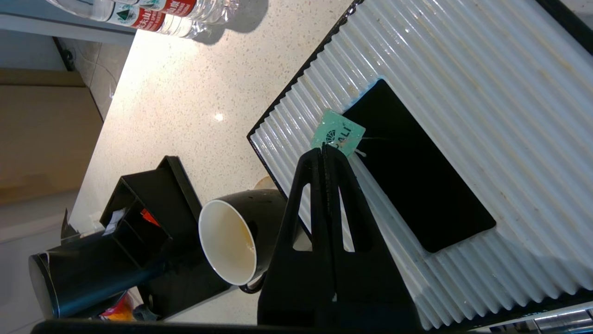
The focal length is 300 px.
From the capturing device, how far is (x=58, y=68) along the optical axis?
2.520 metres

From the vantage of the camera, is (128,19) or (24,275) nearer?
(128,19)

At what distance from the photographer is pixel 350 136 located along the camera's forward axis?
0.133 meters

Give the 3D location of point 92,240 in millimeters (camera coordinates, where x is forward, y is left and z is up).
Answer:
(529, 368, -128)

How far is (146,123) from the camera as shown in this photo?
547 millimetres

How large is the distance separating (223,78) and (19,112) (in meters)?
2.567

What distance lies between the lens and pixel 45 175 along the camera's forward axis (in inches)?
81.88

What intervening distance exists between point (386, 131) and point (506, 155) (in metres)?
0.043

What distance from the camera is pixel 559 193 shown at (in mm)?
93

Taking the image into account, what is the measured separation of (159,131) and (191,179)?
113mm

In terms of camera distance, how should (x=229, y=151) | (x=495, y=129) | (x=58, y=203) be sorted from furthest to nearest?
1. (x=58, y=203)
2. (x=229, y=151)
3. (x=495, y=129)

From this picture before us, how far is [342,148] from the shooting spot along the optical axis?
13.6 centimetres

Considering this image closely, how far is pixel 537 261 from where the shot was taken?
0.100 meters

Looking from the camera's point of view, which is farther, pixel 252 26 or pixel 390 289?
pixel 252 26

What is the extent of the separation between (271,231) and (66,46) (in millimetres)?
3156

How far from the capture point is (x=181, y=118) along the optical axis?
0.478m

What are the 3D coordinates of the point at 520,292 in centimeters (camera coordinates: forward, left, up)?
(10.5, -7.9, -4.4)

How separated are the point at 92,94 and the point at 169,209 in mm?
2642

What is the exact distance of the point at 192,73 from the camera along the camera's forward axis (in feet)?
1.443

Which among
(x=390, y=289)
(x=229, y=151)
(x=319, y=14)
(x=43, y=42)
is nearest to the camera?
(x=390, y=289)

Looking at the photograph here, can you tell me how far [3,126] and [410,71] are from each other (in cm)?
281.1

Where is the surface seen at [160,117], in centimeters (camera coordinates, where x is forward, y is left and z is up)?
(51.5, 23.8, 9.0)

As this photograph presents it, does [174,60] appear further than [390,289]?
Yes
